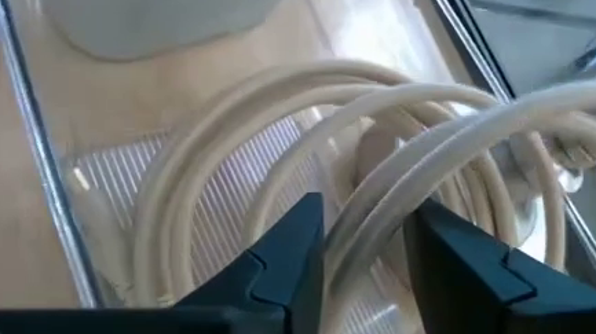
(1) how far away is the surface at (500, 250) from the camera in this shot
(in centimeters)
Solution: 7.6 centimeters
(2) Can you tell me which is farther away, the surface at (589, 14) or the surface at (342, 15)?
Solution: the surface at (589, 14)
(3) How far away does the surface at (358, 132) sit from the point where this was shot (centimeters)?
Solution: 25.4 centimeters
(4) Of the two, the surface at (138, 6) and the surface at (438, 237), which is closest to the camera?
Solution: the surface at (438, 237)
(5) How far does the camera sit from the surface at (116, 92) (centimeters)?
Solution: 20.3 centimeters
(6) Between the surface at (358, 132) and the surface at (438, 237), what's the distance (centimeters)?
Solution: 17.2 centimeters
